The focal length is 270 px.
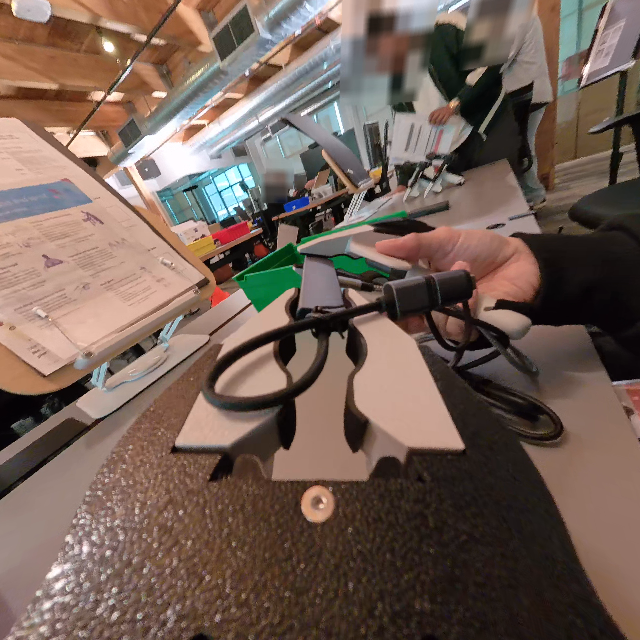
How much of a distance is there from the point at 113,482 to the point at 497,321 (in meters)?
0.205

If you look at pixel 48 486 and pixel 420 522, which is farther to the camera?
pixel 48 486

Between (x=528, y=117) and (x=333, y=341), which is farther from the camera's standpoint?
(x=528, y=117)

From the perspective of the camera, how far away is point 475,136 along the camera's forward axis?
4.469 feet

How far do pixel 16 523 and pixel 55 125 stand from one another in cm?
634.5

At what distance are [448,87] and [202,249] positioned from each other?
1812 millimetres

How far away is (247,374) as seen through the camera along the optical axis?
8.3 cm

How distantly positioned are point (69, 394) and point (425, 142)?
7.524ft

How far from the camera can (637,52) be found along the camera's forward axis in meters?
1.072

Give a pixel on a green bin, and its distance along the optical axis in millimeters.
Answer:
[273,280], 460 millimeters

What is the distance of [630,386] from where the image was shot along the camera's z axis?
0.775 feet

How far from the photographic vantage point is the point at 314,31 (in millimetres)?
4788

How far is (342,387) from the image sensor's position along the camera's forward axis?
290mm

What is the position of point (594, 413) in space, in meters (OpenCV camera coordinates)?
(0.185, 0.063, 0.181)

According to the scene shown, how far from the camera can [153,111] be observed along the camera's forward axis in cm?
426.0

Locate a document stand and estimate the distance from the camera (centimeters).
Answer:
(148, 326), 42.1 centimeters

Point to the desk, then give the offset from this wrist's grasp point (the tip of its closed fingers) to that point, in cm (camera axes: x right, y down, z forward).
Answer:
[581,433], offset (16.9, 8.7, 2.1)

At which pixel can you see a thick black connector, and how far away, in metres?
(429, 294), 0.118 metres

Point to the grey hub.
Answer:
(317,284)

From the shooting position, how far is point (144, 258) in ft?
1.591

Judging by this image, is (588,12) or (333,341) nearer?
(333,341)

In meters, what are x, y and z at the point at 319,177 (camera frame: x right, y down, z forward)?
(-0.007, -1.908, 3.604)
